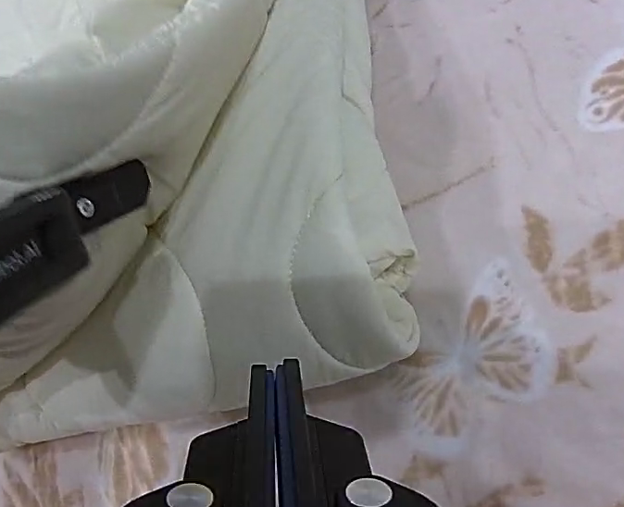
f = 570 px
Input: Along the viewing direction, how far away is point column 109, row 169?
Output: Somewhere near 16.5 centimeters.
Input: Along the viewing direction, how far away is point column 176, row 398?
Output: Somewhere near 19.8 centimeters.
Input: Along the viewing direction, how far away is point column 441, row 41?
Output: Somewhere near 27.0 centimeters.
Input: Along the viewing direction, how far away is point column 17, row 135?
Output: Somewhere near 14.5 centimeters.
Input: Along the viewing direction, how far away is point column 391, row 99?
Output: Somewhere near 26.8 centimeters.
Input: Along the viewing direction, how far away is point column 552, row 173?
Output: Somewhere near 21.6 centimeters.
